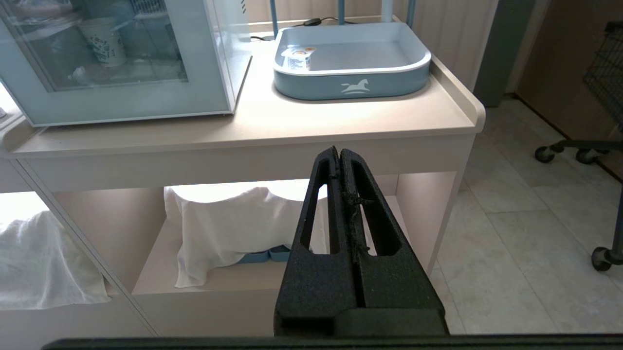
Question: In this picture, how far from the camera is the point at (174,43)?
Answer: 20.3 inches

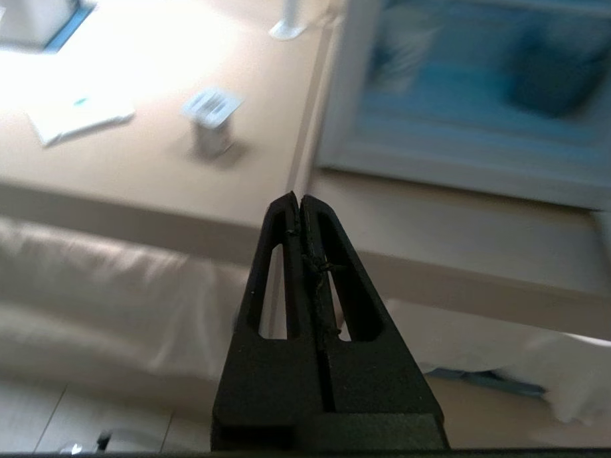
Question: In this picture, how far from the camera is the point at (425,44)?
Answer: 22.1 inches

